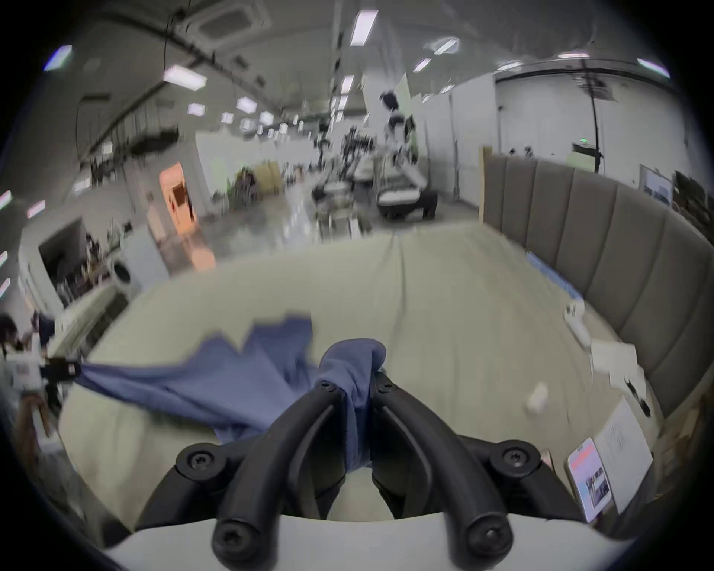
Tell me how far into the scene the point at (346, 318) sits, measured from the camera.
About 19.4 in
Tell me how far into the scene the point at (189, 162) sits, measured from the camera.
About 176.9 in
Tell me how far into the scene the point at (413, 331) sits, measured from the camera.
About 16.8 in
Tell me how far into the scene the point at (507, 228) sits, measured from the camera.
About 28.1 in
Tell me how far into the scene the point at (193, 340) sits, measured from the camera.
About 18.9 in
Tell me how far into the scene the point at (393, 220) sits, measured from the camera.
About 91.5 in
